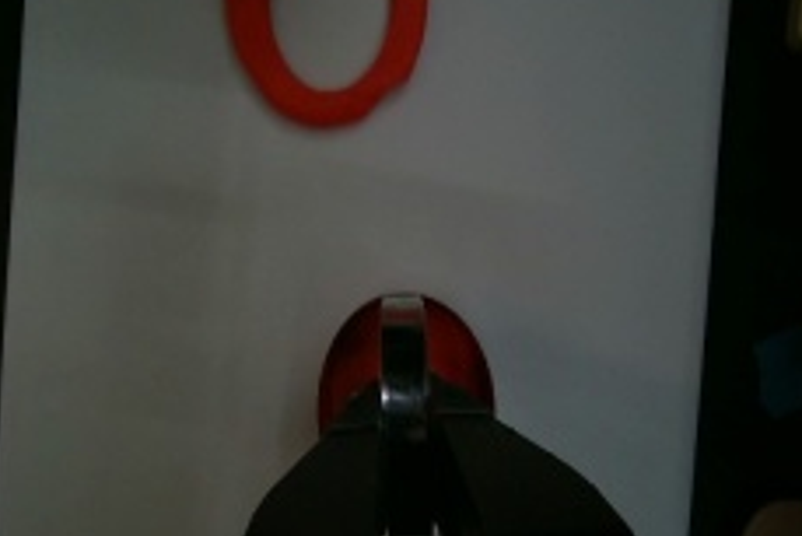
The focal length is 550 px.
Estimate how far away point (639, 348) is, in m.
0.19
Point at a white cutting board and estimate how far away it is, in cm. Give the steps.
Position in the image: (190, 257)
Edge pixels: (10, 254), (702, 298)
Span in the image = √((702 − 10)² + (298 − 254)²) = 693 px
Real span ≈ 23.8 cm
Distance from the camera = focal length × real span / span in the image = 550 × 23.8 / 693 = 18.9 cm
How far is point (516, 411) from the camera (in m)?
0.19
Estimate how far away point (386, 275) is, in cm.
18.7
